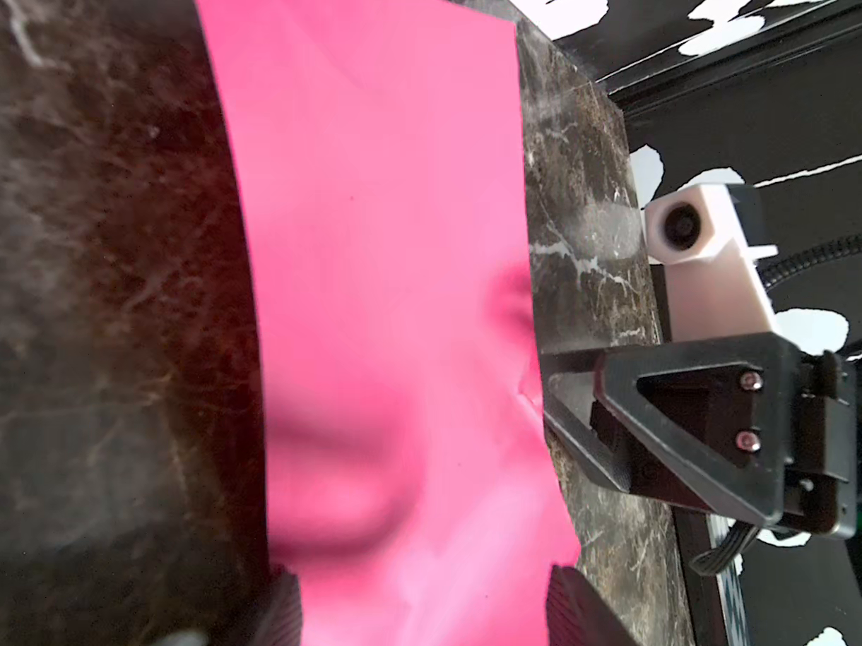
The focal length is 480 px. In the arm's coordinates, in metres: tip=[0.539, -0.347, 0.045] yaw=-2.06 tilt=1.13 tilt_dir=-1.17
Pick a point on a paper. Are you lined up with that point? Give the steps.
Paper: at (421, 530)
Spot straight below the gripper: (333, 575)
Gap right in the image ~ 0.029 m
Gap up in the image ~ 0.007 m
Image right, in the arm's axes = (cos(yaw), sin(yaw)) = (cos(-2.06), sin(-2.06)) = (-0.470, -0.883)
Image up, in the arm's axes = (-sin(yaw), cos(yaw)) = (0.883, -0.470)
Move = gap right * image right + gap up * image up = 0.029 * (-0.470, -0.883) + 0.007 * (0.883, -0.470) = (-0.007, -0.029) m
Goal = tip + move = (0.539, -0.347) + (-0.007, -0.029) = (0.532, -0.376) m
Length of the move = sqrt((-0.007)**2 + (-0.029)**2) = 0.030 m
Lined up (within 0.02 m)? 0.030 >= 0.02, so no
